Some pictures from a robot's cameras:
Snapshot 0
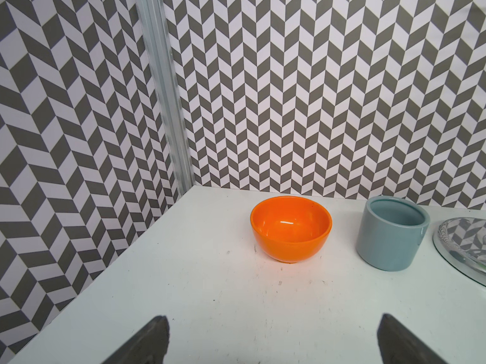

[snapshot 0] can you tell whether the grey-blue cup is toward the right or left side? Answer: right
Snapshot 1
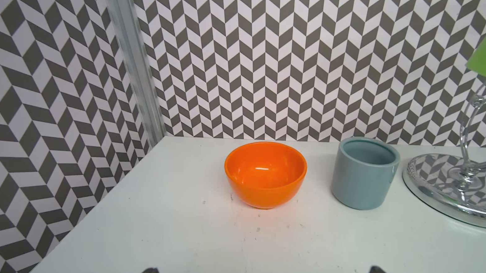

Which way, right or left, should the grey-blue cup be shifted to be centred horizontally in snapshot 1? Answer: left
